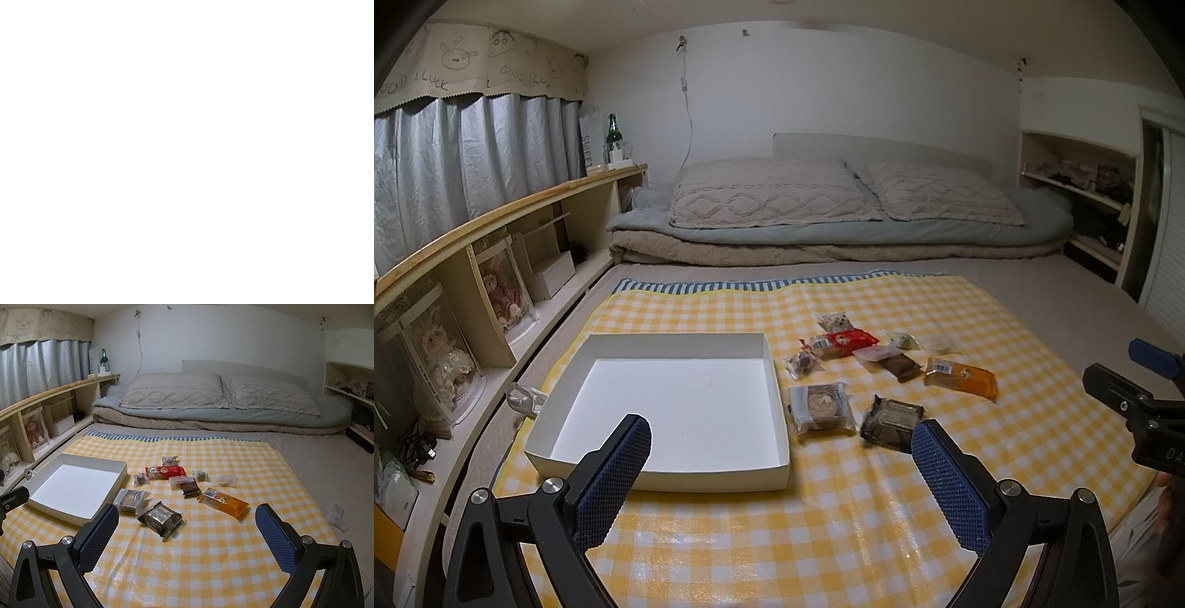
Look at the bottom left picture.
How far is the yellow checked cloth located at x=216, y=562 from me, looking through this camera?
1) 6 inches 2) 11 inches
2)
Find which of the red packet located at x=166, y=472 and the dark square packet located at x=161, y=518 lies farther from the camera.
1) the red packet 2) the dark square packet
1)
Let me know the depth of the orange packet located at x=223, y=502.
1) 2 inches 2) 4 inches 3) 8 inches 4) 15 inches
4)
